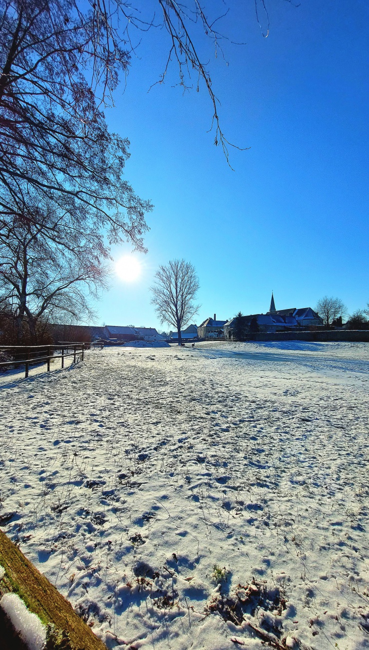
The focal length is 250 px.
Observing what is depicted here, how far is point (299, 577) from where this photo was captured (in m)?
2.01

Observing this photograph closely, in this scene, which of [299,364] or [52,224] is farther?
[299,364]

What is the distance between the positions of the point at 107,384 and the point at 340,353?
21.2 meters

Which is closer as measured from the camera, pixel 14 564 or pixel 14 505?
pixel 14 564

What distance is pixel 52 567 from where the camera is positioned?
1995 mm

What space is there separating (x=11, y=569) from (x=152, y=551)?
1557 millimetres

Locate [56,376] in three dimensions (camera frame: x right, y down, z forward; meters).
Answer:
(-5.52, 2.23, 10.91)

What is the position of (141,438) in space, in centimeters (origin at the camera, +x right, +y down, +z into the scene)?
(-78, 206, 458)

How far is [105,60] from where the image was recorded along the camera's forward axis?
2.31 metres

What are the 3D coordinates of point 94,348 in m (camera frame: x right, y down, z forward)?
(-12.15, 3.21, 34.16)

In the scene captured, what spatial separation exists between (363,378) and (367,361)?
24.3 feet

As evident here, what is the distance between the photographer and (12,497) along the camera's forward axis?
2793 mm

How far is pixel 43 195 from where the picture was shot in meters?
5.30

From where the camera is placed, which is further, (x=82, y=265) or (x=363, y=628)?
(x=82, y=265)

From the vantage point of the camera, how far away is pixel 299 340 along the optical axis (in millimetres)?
35312

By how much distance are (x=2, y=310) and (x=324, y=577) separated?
17.0m

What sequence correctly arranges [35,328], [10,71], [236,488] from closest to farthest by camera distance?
[236,488], [10,71], [35,328]

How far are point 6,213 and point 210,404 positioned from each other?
6314mm

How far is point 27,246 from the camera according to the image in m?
6.57

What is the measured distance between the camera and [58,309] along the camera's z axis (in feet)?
65.5

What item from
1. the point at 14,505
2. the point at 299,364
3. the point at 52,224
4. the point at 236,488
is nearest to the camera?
the point at 14,505

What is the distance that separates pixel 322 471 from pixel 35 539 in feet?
11.9

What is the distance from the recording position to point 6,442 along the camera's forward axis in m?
4.14
